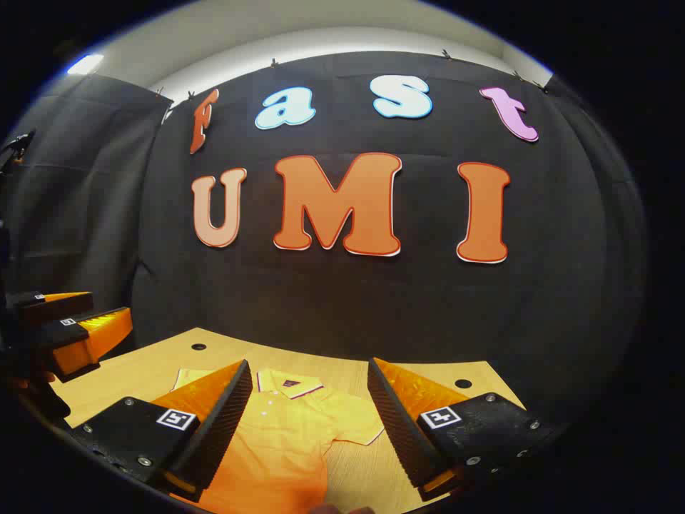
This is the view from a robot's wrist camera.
Q: Check whether the distance from the camera to the shirt seen at (x=282, y=435) exceeds 10 cm. (yes/no)
A: yes
Q: Check whether the distance from the camera to the spread sleeve seen at (x=357, y=421) exceeds 23 cm. (yes/no)
A: yes
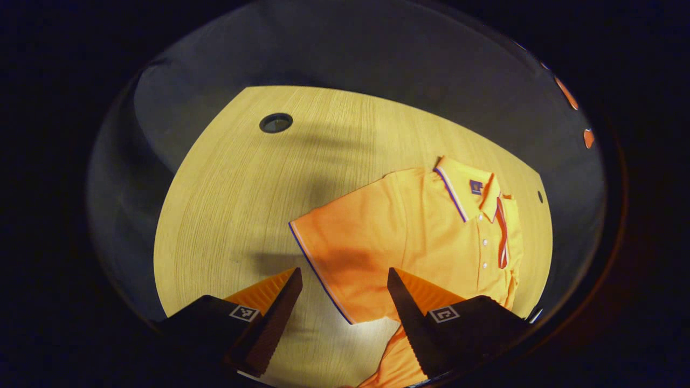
Q: Check whether the distance from the camera to the wooden table seen at (x=243, y=188) exceeds 30 cm. (yes/no)
A: no
Q: Check whether the distance from the camera to the orange shirt seen at (x=425, y=236) exceeds 50 cm. (yes/no)
A: no
